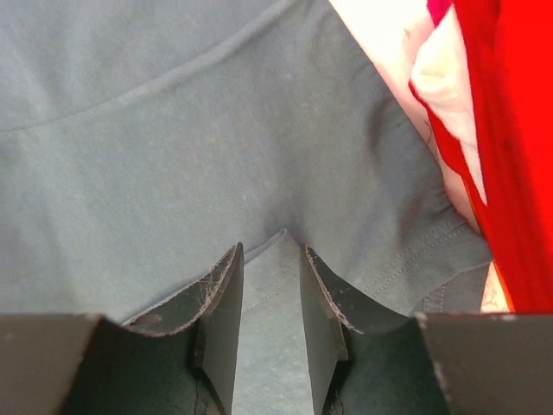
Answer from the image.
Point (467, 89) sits 11 cm from the camera.
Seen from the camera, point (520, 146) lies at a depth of 7 cm.
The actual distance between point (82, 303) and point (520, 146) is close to 22 cm.
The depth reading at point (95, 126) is 19 cm.
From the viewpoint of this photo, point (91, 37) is 18 cm away.
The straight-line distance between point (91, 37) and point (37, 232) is 11 cm.
